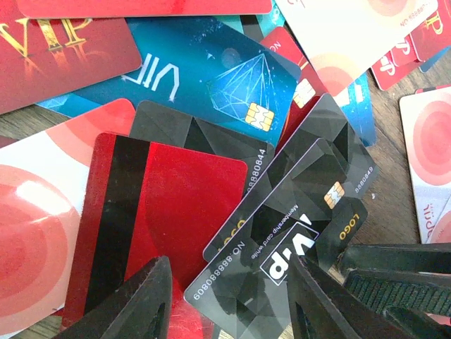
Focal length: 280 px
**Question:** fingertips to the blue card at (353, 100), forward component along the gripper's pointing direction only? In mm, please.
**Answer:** About 66 millimetres.

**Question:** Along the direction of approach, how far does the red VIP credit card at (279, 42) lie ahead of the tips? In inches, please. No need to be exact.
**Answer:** About 2 inches.

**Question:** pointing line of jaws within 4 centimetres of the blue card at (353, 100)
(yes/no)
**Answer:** No.

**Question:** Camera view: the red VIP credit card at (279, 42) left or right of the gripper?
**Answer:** Right.

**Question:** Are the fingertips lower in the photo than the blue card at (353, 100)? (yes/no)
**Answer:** Yes.

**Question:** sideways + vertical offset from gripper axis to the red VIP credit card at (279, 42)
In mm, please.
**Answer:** 20 millimetres to the right, 72 millimetres up.

